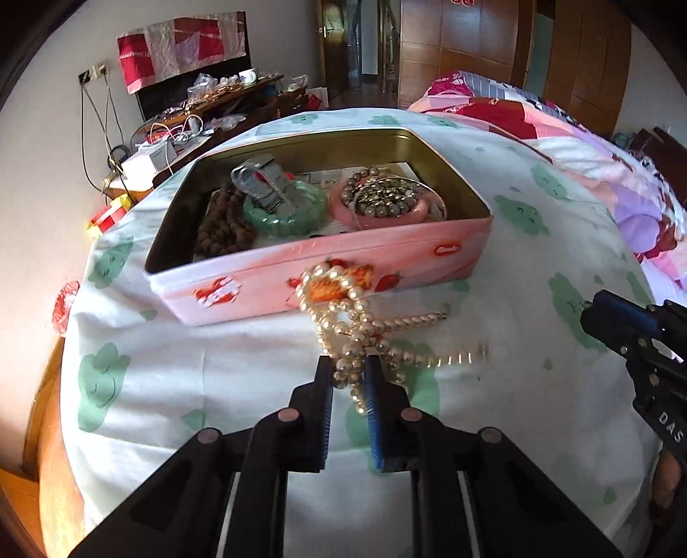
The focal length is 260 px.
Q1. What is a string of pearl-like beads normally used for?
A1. Wearing as jewellery

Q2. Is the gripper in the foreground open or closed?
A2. The gripper is nearly closed, with its jaws close together at the string of beads.

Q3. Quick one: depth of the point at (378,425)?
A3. Approximately 7.5 centimeters.

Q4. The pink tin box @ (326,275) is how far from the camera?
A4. I'd estimate 12.9 centimeters.

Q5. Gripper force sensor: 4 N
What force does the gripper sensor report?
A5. 4 N

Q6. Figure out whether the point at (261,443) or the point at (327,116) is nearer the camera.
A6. The point at (261,443) is closer to the camera.

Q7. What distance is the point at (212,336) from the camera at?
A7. 13.5 centimeters.

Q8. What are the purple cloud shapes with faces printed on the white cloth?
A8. The cloud shapes are green, not purple.

